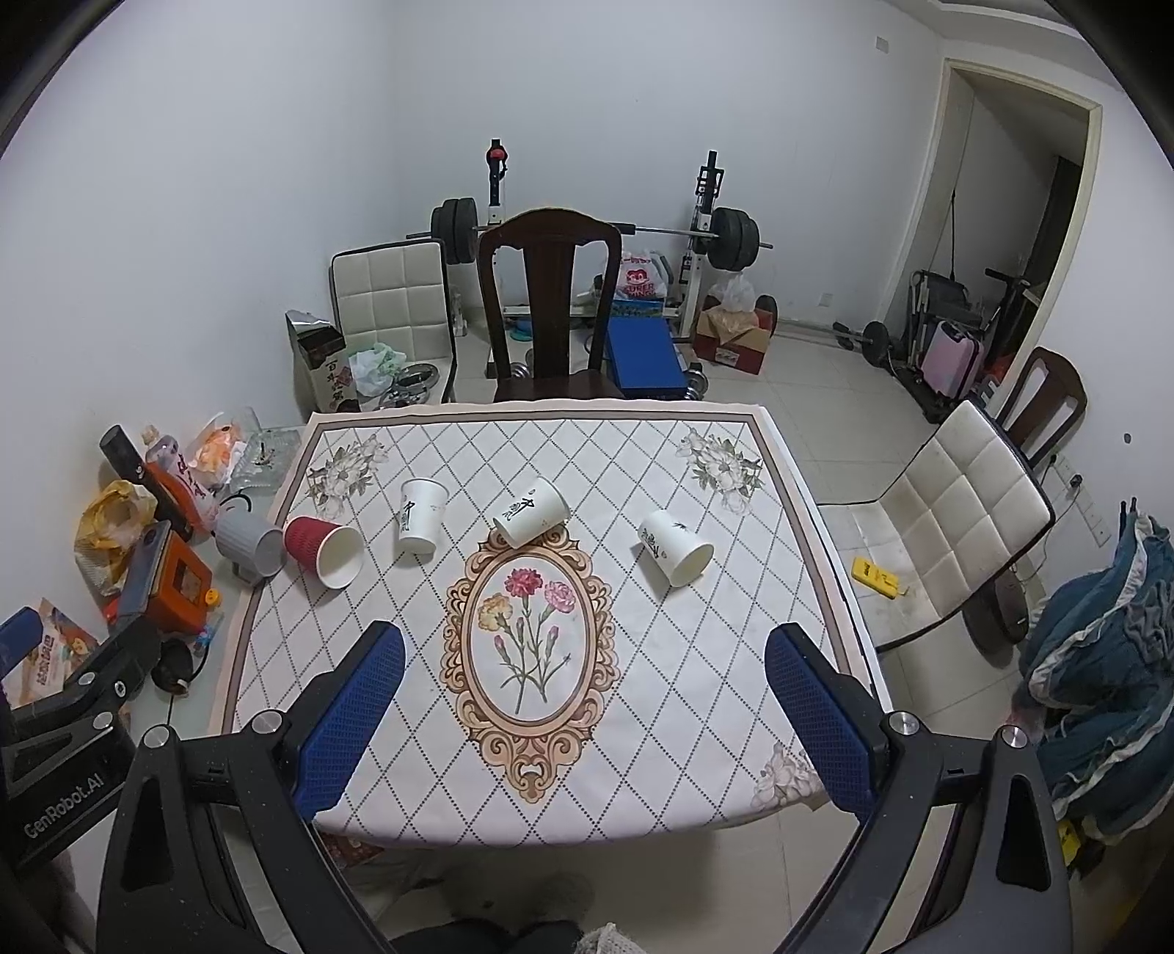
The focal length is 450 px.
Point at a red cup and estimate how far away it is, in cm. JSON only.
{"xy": [328, 548], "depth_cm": 51.5}
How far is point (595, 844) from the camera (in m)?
0.38
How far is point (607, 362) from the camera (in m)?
1.81
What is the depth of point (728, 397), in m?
2.06
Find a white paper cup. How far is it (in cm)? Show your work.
Location: (679, 551)
Edge pixels: (640, 526), (701, 572)
Apparent span = sqrt((701 - 640)^2 + (572 - 526)^2) = 76 px
True span: about 10.0 cm
Distance from the camera = focal length * true span / apparent span = 450 * 10.0 / 76 = 59.2 cm
